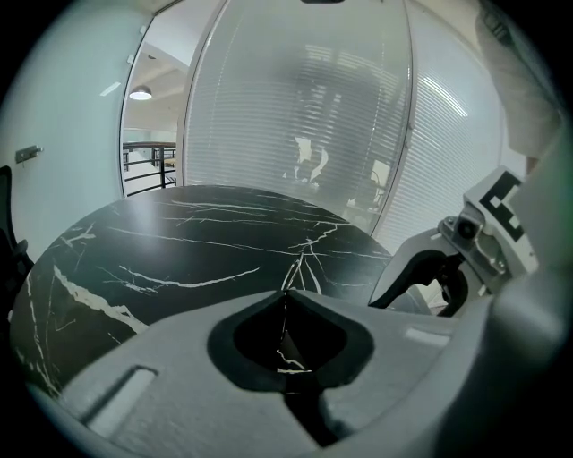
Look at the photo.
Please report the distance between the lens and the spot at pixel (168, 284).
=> ~0.122 meters
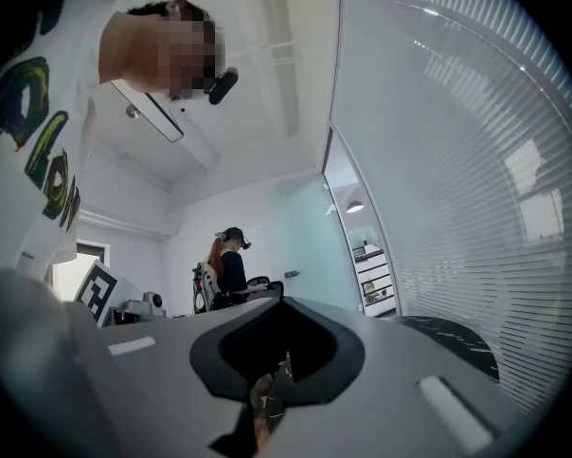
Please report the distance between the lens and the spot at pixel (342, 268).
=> ~1.804 meters
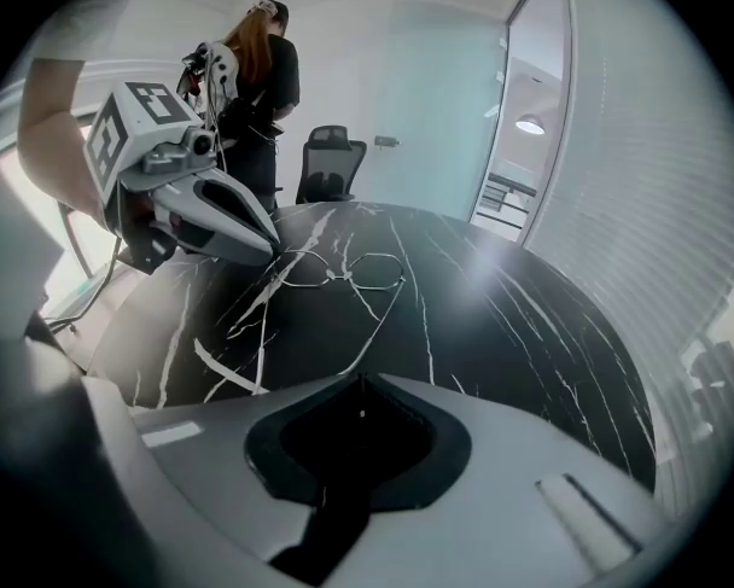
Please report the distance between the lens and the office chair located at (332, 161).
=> ~1.166 meters
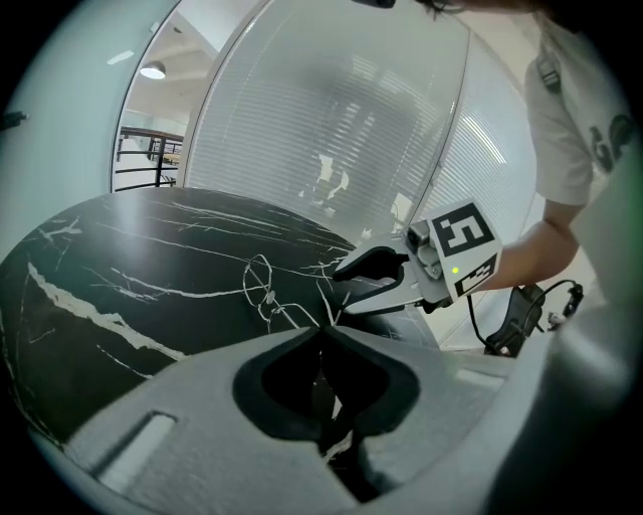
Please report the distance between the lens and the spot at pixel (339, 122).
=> ~0.493 meters
